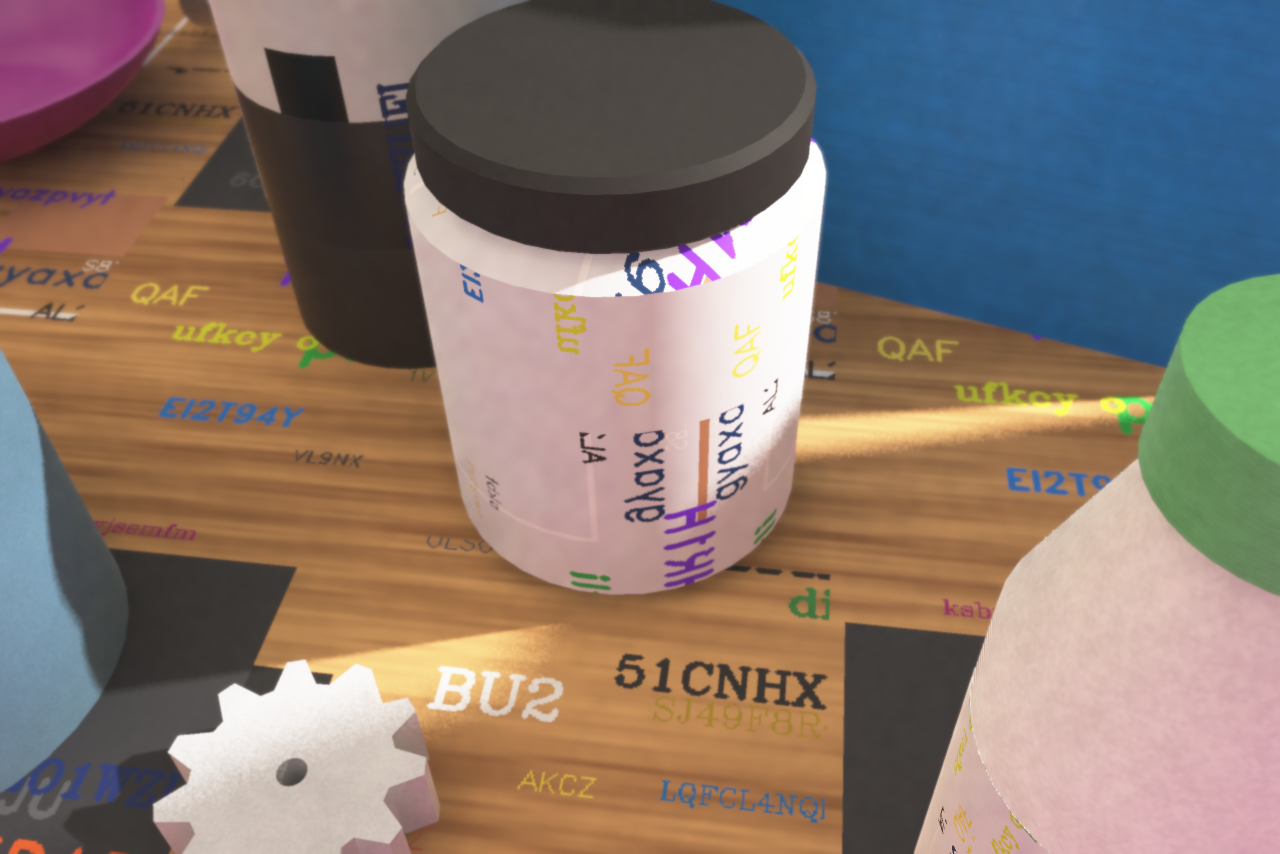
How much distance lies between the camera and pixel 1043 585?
0.12 metres

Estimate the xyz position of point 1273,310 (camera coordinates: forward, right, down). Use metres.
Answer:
(0.103, 0.058, -0.011)

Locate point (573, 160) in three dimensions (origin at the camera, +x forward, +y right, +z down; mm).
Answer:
(186, -11, -44)

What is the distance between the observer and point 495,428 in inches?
8.89

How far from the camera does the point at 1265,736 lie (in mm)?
104

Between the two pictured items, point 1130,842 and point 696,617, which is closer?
point 1130,842

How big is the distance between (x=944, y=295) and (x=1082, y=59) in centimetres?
7.7

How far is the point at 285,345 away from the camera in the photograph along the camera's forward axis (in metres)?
0.32

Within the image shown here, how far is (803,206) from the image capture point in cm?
20.8

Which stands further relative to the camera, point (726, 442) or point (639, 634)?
point (639, 634)

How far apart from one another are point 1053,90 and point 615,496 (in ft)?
0.48

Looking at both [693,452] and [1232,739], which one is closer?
[1232,739]

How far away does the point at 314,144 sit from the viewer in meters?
0.27

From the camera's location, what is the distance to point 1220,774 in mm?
107

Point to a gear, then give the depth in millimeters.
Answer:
(302, 772), 214 millimeters

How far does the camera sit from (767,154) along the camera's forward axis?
19.0cm

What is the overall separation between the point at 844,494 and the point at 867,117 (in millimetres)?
100

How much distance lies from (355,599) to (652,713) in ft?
0.24
